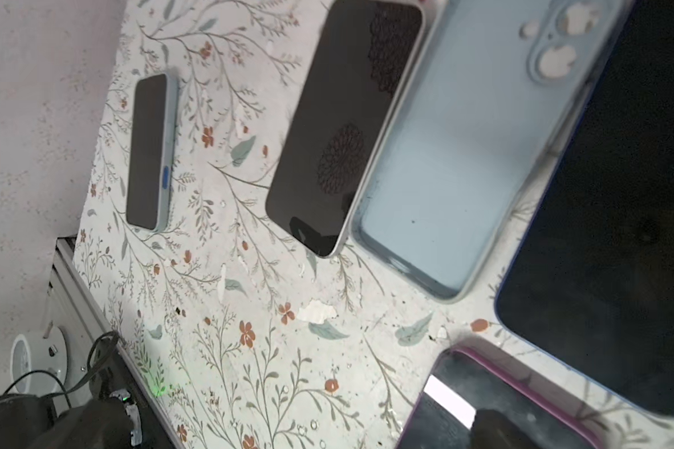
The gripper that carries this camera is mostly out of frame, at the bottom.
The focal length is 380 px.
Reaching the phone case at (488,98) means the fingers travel 98 mm right, 52 mm up and 133 mm forward.
